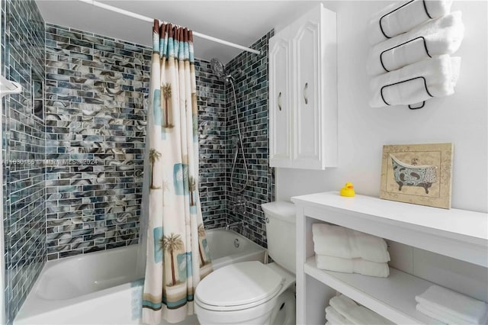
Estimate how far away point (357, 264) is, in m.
1.126
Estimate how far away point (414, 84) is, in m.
0.948
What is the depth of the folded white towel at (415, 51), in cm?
93.8
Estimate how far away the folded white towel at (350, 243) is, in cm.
114.2
